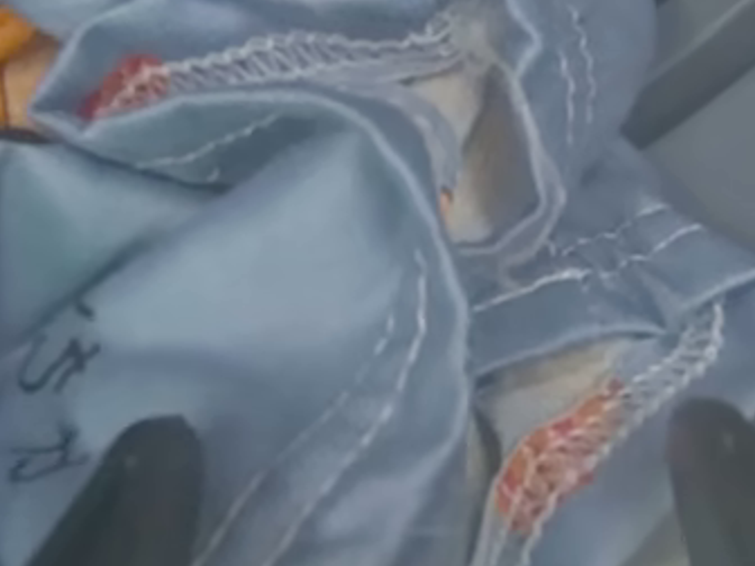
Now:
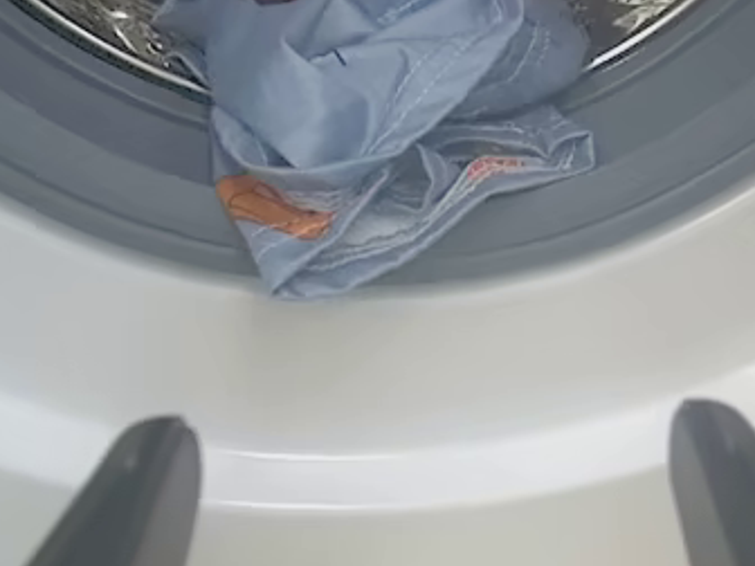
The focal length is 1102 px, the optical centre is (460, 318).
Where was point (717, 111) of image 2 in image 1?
out of view
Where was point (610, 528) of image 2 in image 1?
out of view
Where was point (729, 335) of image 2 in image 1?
out of view
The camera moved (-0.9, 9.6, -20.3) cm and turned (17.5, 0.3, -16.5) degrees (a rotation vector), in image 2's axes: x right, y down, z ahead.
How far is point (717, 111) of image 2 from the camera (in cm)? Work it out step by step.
Same point in image 1: out of view, so can't triangulate
Estimated depth ≈ 30.4 cm
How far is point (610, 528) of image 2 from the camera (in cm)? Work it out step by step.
Same point in image 1: out of view, so can't triangulate
Estimated depth ≈ 38.3 cm
